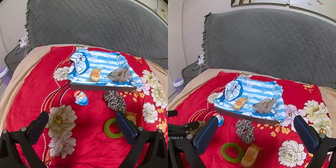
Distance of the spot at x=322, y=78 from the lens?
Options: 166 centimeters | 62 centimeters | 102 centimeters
62 centimeters
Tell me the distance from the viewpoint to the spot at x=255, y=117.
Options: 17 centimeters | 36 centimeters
36 centimeters
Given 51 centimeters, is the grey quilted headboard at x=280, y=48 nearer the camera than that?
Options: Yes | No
No
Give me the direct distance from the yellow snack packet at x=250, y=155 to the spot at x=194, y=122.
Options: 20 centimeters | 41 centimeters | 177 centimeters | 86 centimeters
20 centimeters
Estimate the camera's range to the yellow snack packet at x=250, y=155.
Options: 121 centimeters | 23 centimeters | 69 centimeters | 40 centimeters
23 centimeters
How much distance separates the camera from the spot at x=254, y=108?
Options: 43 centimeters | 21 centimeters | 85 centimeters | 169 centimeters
43 centimeters
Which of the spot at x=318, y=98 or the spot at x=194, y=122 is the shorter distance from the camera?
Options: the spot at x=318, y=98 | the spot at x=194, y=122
the spot at x=194, y=122
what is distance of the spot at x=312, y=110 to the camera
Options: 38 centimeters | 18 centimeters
38 centimeters
